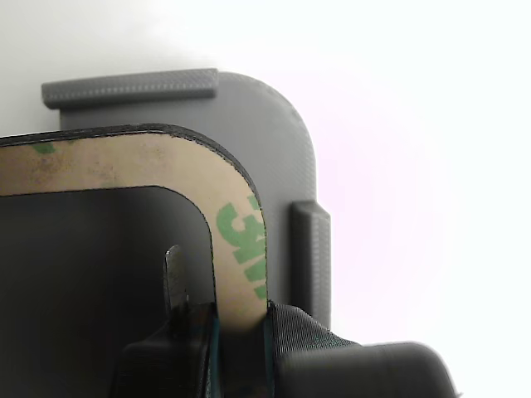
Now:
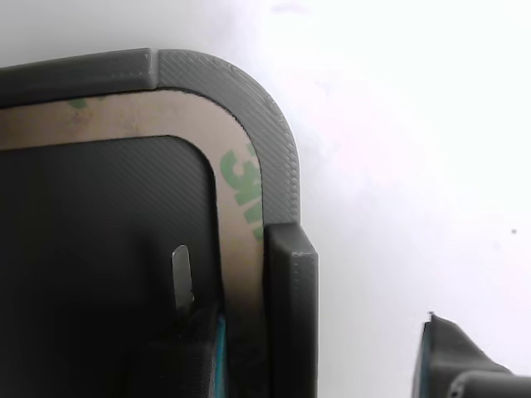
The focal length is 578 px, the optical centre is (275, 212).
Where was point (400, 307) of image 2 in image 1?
[394, 287]
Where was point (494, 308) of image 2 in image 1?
[474, 291]
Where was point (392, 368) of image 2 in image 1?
[389, 341]
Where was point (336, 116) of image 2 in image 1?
[342, 130]
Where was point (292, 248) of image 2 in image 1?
[311, 211]
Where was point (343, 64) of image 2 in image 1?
[347, 89]
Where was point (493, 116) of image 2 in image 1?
[467, 130]
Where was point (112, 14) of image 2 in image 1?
[167, 46]
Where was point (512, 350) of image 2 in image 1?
[492, 329]
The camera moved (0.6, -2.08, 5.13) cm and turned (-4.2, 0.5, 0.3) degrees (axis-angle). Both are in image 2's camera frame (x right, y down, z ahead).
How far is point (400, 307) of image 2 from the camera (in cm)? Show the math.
Match in image 1: (394, 287)
Lens distortion: small
Without the rotation = (394, 287) rotated by (4.2, -0.5, -0.3) degrees = (388, 244)
Parallax in y = 244 - 307 = -63 px
Pixels from centre = 244 - 212 = 32 px
Depth = (focal length · move down - pixels from centre · move ahead) / parallax = (578 · (-2.08) - 32 · 5.13) / (-63) = (-1202.24 - 164.16) / (-63) = -1366.4 / (-63) = 21.7 cm
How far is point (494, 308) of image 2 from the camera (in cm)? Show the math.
Match in image 1: (474, 291)
Lens distortion: too large to triangulate
Depth by eye ≈ 21.9 cm
